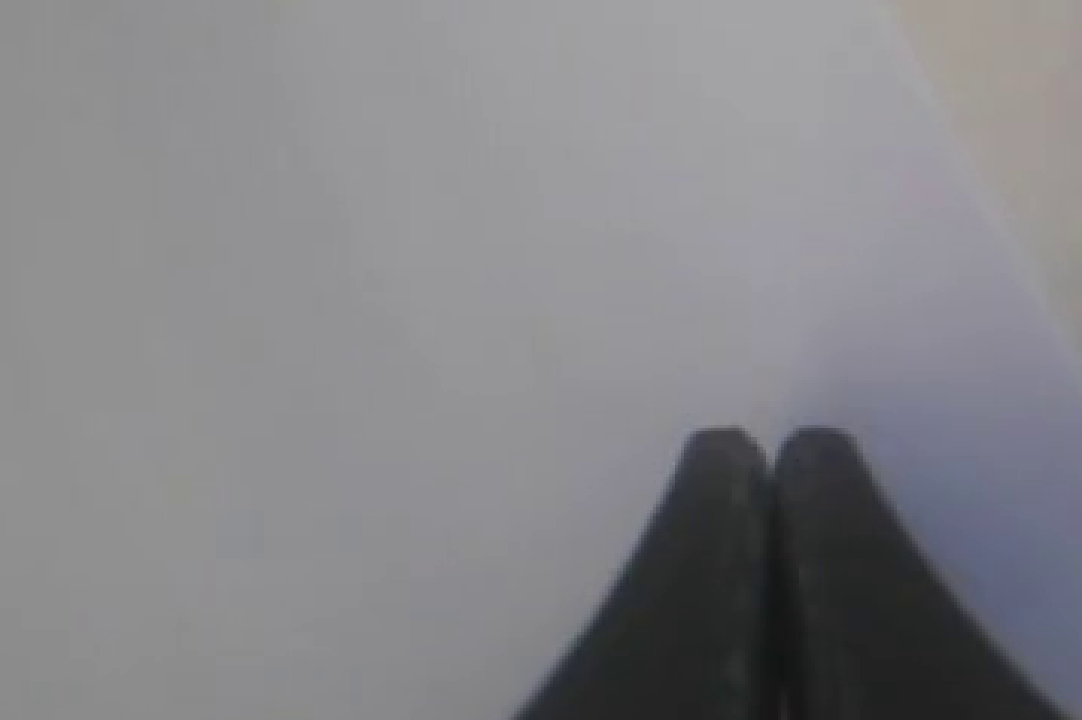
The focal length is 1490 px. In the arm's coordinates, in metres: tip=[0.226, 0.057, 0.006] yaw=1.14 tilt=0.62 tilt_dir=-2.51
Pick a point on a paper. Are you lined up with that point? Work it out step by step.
Paper: at (357, 104)
Where the gripper would land if it went straight down: (789, 560)
Error right in the image ≈ -0.054 m
Error up in the image ≈ 0.036 m
Image right, in the arm's axes = (cos(yaw), sin(yaw)) = (cos(1.14), sin(1.14)) = (0.418, 0.909)
Image up, in the arm's axes = (-sin(yaw), cos(yaw)) = (-0.909, 0.418)
Move = error right × image right + error up × image up = -0.054 × (0.418, 0.909) + 0.036 × (-0.909, 0.418) = (-0.055, -0.034) m
Goal = tip + move = (0.226, 0.057) + (-0.055, -0.034) = (0.171, 0.023) m
Length of the move = √((-0.055)² + (-0.034)²) = 0.065 m
Lined up (within 0.02 m)? 0.065 ≥ 0.02, so no
